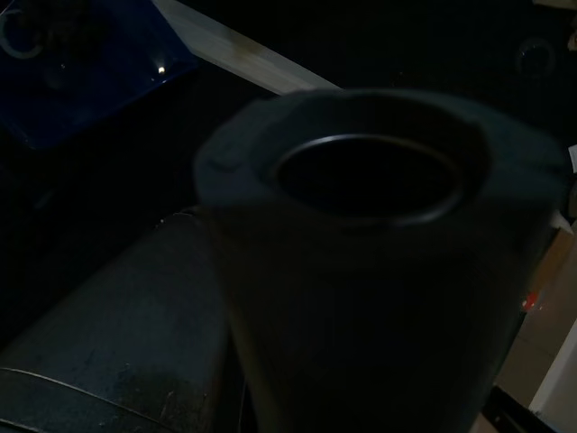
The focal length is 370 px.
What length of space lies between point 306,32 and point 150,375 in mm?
443

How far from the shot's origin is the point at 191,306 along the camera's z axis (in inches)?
6.41

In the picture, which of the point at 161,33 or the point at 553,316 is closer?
the point at 161,33

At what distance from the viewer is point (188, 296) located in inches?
6.59

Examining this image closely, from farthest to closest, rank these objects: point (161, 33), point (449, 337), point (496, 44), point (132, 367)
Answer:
point (496, 44) > point (161, 33) > point (132, 367) > point (449, 337)

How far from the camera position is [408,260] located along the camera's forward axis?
0.281 ft

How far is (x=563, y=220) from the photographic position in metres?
0.561

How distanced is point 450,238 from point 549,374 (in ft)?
1.995

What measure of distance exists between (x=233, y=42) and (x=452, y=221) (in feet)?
1.426

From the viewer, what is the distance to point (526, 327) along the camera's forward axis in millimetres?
596

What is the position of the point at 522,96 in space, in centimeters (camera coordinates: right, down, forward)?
(31.9, -16.8, 51.3)

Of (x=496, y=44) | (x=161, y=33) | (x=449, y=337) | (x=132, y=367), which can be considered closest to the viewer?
(x=449, y=337)

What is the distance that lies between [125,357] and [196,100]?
15.16 inches

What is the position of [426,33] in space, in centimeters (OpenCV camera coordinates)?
(17.1, -24.0, 47.8)

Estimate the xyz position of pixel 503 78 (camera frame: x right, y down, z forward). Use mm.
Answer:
(287, -191, 504)

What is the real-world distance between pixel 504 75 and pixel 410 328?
0.545 metres

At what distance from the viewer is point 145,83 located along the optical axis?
1.457ft

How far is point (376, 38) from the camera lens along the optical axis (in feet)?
1.540

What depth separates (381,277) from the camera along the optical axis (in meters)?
0.086

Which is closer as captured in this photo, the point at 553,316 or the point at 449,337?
the point at 449,337

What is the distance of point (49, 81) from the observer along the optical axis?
430mm

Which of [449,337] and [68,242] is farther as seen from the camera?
[68,242]

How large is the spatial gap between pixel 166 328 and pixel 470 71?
1.686 ft
